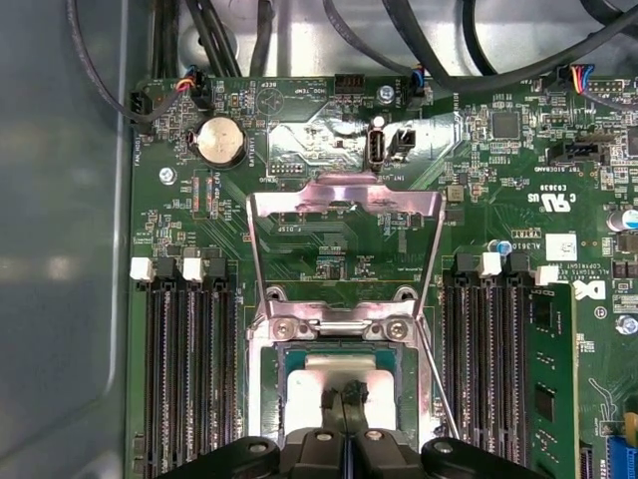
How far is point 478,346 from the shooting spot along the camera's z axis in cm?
16.3

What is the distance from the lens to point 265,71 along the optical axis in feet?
0.623

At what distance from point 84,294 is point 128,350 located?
36mm

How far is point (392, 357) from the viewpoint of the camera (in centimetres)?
16.1

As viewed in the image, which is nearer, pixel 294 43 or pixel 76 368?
pixel 76 368

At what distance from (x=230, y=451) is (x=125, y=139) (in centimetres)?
13.6

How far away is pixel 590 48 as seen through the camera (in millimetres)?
158

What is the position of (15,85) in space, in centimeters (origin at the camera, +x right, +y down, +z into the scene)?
(-8.5, -4.5, 11.0)

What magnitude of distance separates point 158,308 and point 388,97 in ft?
0.437

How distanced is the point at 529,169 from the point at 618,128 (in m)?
0.043

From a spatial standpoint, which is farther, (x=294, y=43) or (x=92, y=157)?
(x=294, y=43)

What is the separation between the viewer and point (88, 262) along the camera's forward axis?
0.475ft

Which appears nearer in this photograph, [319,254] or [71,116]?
[71,116]

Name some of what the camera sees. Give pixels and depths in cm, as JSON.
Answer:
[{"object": "load plate", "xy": [345, 195], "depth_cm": 11.8}, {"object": "motherboard", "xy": [329, 129], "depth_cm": 17.2}]

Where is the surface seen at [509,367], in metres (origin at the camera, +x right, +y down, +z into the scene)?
(0.079, 0.050, 0.161)

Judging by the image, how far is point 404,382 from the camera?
16.4 centimetres

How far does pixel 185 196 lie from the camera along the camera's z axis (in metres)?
0.172

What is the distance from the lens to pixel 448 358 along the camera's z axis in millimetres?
164
